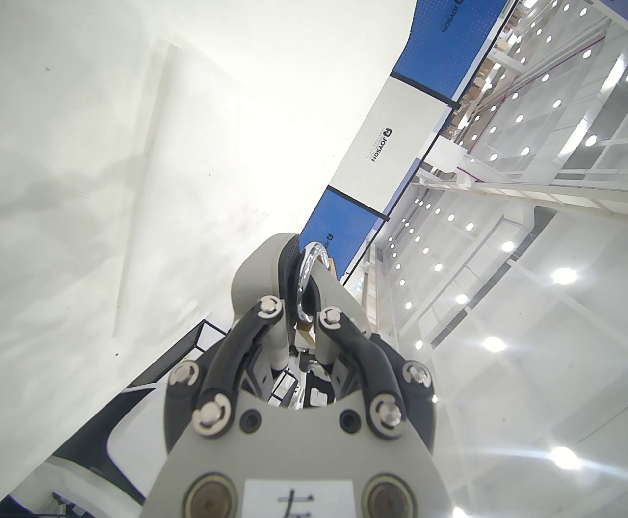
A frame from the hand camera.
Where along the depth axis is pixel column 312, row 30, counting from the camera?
17.3 centimetres
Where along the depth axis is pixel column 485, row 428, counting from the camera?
611.7 centimetres
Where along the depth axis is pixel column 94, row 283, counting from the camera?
12.9 centimetres
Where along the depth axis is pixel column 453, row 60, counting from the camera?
231.3 centimetres
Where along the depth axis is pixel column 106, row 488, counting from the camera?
31.0 centimetres
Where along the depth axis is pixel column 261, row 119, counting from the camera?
18.5 centimetres
